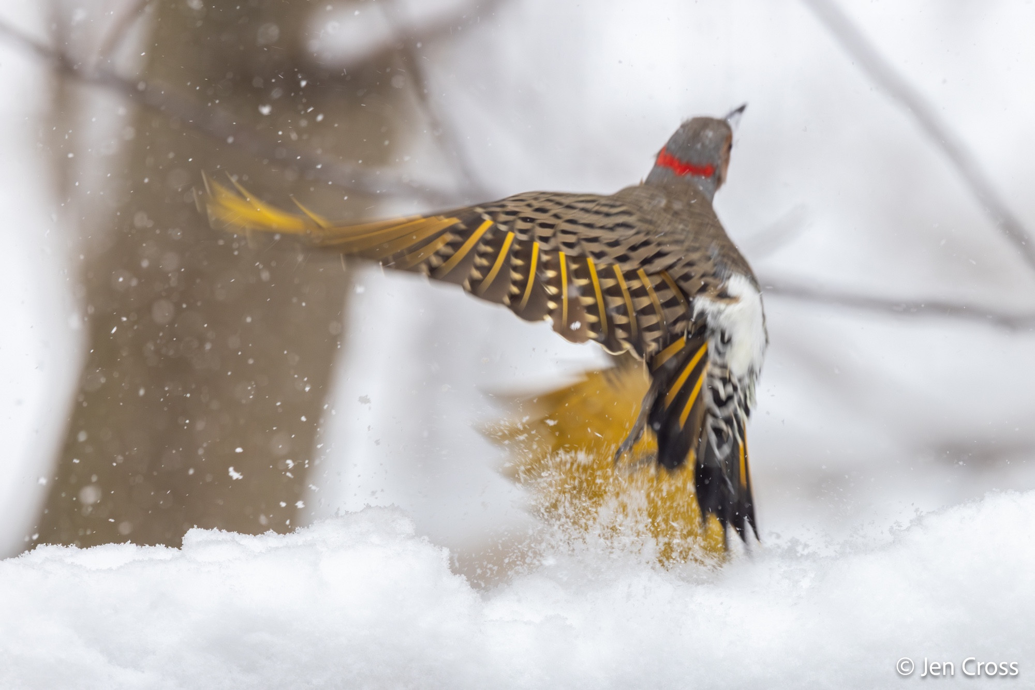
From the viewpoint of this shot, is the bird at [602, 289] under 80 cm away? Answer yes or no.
yes
